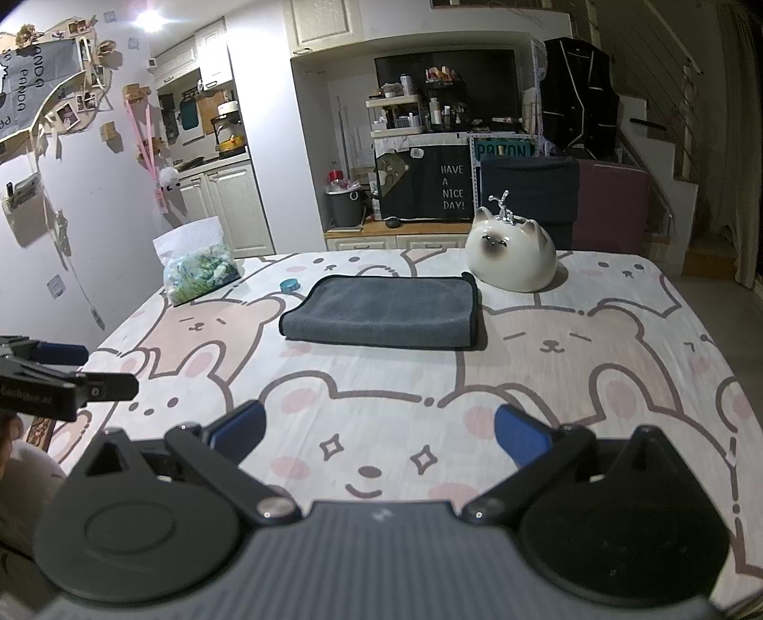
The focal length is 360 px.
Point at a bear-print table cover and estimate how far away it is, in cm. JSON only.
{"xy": [610, 352], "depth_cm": 42.3}
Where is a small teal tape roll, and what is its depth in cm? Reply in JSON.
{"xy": [290, 285], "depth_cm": 69.3}
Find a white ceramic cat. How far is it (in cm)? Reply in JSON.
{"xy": [510, 250], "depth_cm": 54.7}
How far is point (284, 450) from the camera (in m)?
0.375
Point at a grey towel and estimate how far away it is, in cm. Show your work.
Position in the image: (375, 311)
Edges: (285, 314), (477, 310)
Apparent size = √((477 - 285)² + (314 - 310)²) = 192 px
Actual size ≈ 30.0 cm
Depth = focal length · actual size / apparent size = 360 · 30.0 / 192 = 56.2 cm
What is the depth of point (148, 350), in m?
0.582
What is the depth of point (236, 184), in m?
2.321
